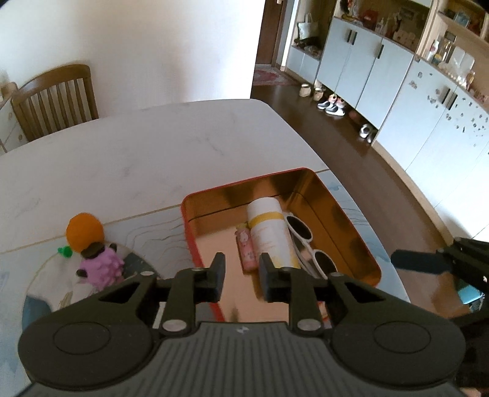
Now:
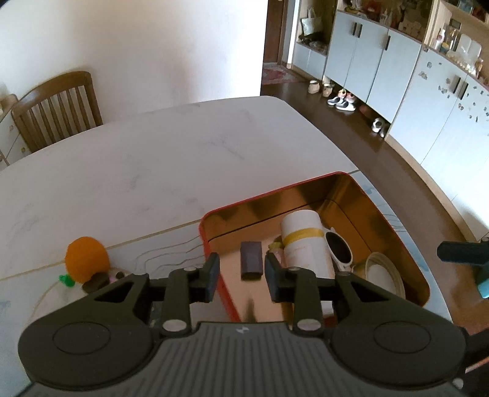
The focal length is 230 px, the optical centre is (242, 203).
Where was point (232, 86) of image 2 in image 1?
[223, 87]
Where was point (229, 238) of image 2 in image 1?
[207, 220]
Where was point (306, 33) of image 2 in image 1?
[301, 37]
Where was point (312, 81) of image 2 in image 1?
[303, 85]
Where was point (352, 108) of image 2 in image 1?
[341, 113]
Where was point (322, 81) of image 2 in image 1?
[314, 85]
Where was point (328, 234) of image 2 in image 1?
[289, 218]
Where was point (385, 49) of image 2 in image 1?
[378, 57]
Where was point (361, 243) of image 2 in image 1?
[322, 231]
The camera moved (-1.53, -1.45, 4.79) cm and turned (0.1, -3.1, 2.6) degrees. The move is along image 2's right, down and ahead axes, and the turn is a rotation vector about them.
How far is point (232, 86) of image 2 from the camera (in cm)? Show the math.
In image 1: (223, 87)
Lens distortion: too large to triangulate
Depth by eye ≈ 110.7 cm
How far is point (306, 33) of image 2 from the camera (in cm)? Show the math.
In image 1: (301, 37)
Lens distortion: too large to triangulate
Depth by eye ≈ 210.0 cm
